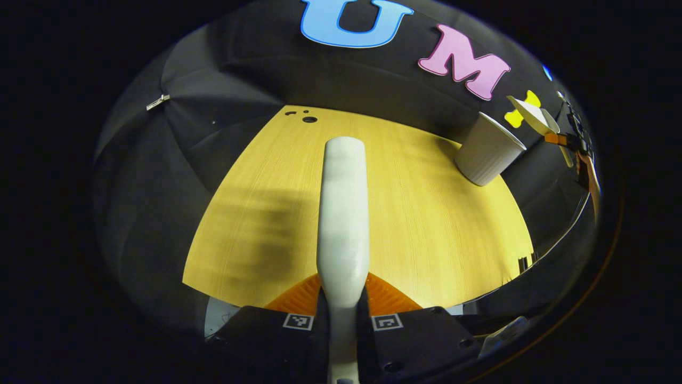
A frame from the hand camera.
> depth of point (394,265) relative to the white small broom near (343,208), how much more
In metres, please. Format: JSON
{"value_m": 0.162}
> depth of point (364,141) relative to the yellow desktop near (426,234), how much more
In metres, please. Format: JSON
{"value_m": 0.181}
> depth of point (384,119) relative to point (363,74), how much more
In metres, please. Format: JSON
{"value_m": 0.237}
> depth of point (285,117) relative to point (382,231), how much more
In metres, please. Format: JSON
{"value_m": 0.217}
> Not the pixel distance, the real one: how far is the yellow desktop near (426,234) from the white small broom near (343,208)? In metres, please. Format: JSON
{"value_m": 0.294}
> In this photo, does point (484,201) lie less than 0.2 metres from the point the shot was taken from? Format: JSON
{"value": false}
